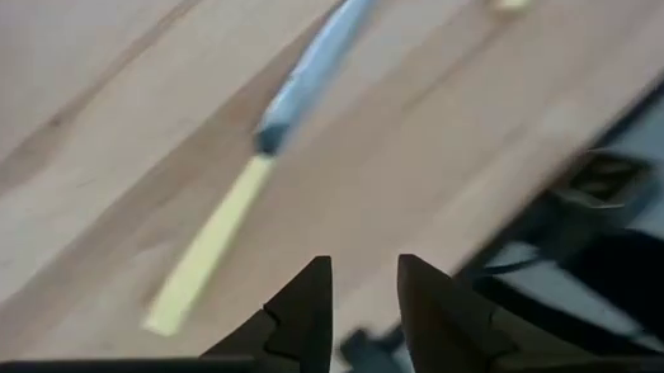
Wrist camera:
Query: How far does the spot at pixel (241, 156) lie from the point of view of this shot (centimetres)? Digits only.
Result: 22.1
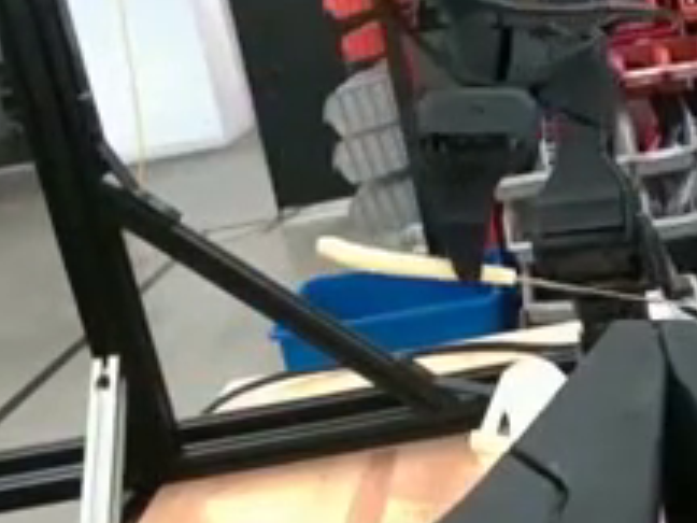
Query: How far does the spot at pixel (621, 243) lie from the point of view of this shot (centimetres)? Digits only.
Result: 72.2
